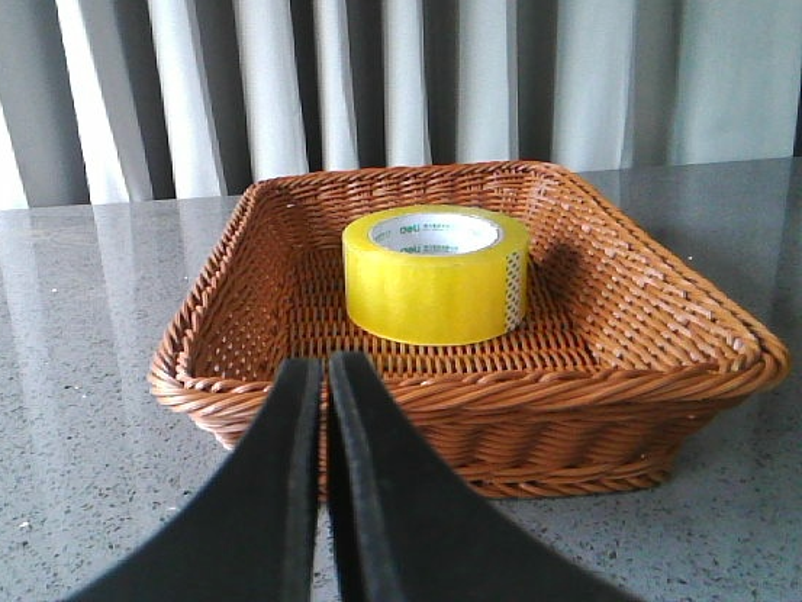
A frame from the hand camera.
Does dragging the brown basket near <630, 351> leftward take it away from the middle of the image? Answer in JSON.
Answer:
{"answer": "no"}
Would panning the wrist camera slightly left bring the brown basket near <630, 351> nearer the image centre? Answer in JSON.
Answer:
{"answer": "no"}
